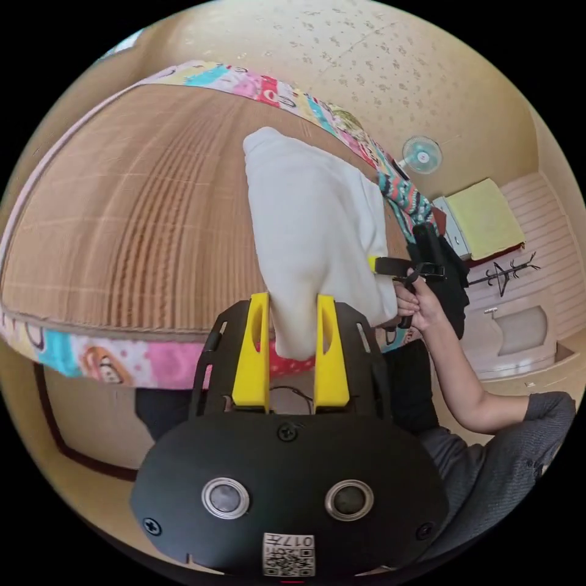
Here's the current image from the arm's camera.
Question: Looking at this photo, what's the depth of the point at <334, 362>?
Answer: Approx. 77mm

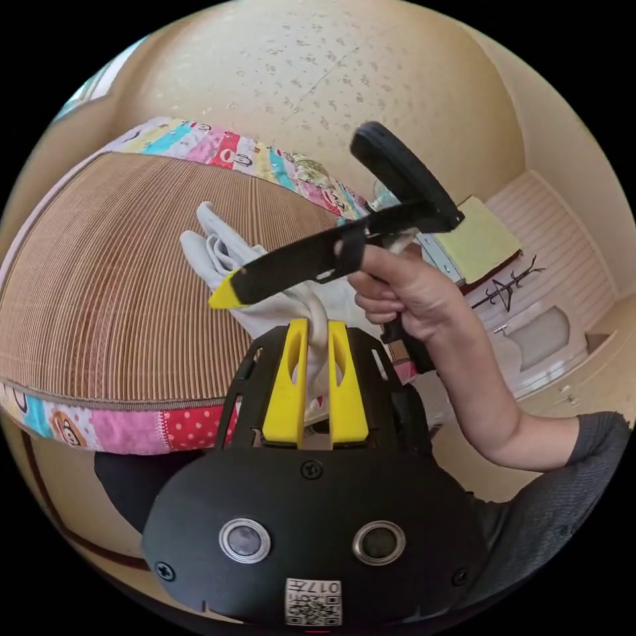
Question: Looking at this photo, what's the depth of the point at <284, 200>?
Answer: Approx. 768mm

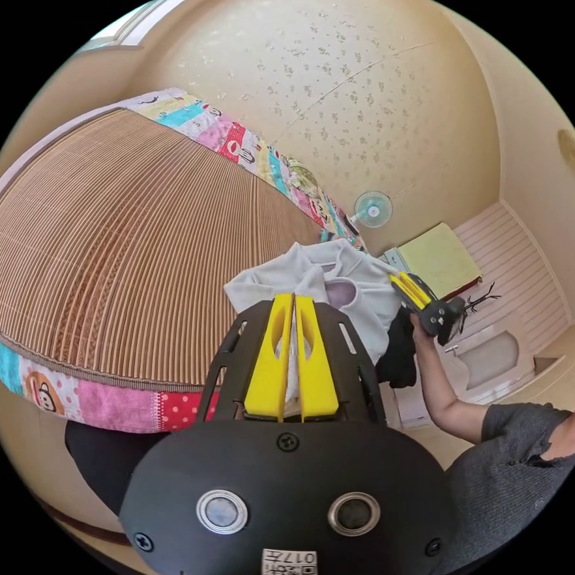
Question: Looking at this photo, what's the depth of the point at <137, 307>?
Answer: Approx. 272mm

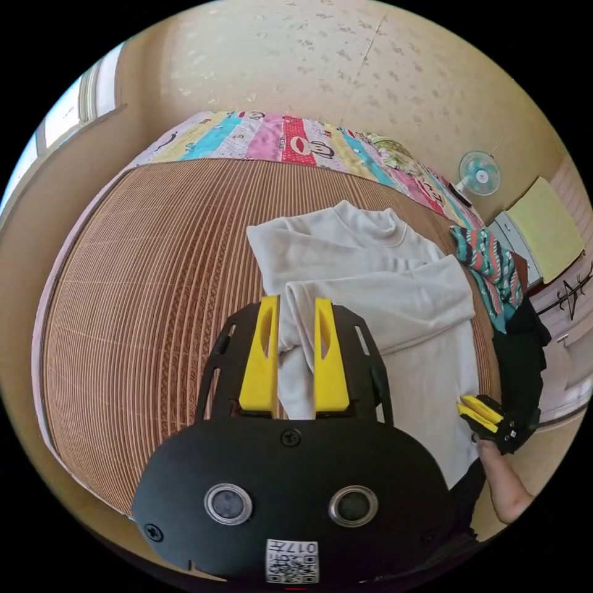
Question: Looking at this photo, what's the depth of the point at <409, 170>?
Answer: Approx. 771mm

